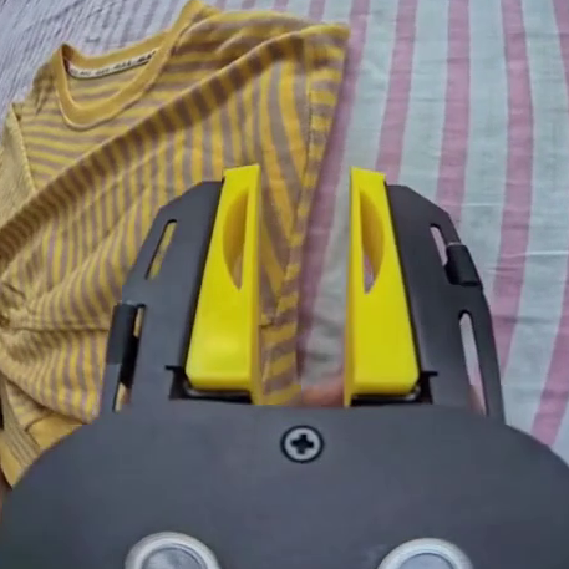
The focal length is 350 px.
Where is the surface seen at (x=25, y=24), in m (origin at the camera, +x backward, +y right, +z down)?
(-0.645, -0.782, -0.664)

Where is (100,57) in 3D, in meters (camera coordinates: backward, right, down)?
(-0.396, -0.284, -0.309)

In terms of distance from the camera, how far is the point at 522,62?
0.574 ft

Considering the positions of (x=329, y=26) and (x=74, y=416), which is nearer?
(x=329, y=26)

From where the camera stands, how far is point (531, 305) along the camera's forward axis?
182 mm

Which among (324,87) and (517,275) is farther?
(324,87)

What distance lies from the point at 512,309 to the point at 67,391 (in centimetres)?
45.9

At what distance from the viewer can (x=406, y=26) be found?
214mm

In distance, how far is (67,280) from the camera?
1.280 ft

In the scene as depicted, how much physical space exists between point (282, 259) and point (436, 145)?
0.448ft

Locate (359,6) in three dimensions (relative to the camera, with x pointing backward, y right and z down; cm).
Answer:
(-23.1, 6.5, -23.8)

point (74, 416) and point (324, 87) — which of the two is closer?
point (324, 87)

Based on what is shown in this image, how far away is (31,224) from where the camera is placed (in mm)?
410

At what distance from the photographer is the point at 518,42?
0.572 feet

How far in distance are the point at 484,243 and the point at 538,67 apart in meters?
0.14

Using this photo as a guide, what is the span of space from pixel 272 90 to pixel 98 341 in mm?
318

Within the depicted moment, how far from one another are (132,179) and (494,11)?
379 millimetres

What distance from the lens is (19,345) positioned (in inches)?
17.20

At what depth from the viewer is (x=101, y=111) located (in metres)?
0.38

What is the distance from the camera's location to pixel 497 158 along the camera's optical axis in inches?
7.47

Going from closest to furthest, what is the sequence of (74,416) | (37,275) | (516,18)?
(516,18) → (74,416) → (37,275)

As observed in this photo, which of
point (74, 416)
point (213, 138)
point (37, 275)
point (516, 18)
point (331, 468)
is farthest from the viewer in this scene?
point (37, 275)

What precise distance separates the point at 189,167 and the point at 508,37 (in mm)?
295
